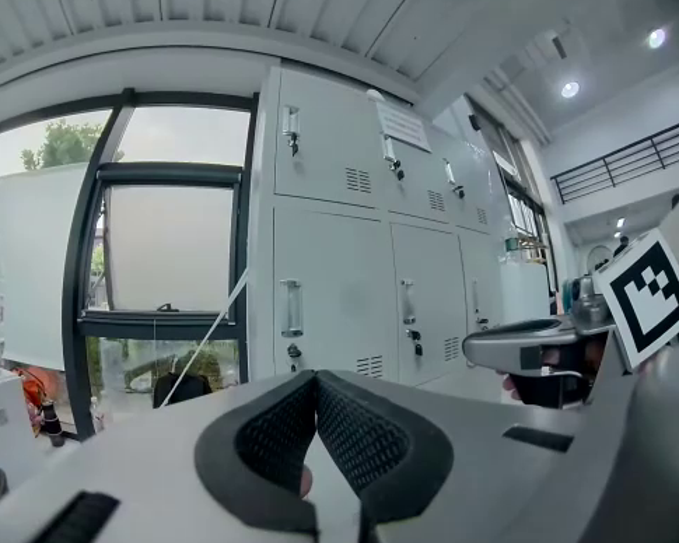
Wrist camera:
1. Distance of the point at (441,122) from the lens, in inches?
Its depth is about 66.6 inches.
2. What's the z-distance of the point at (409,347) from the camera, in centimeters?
49.8 centimeters or so.
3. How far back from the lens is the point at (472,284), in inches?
Maybe 25.7 inches.
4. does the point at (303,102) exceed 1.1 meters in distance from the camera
no
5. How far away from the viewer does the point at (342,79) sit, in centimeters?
Close to 119.6 centimeters.
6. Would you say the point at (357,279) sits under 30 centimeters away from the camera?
no
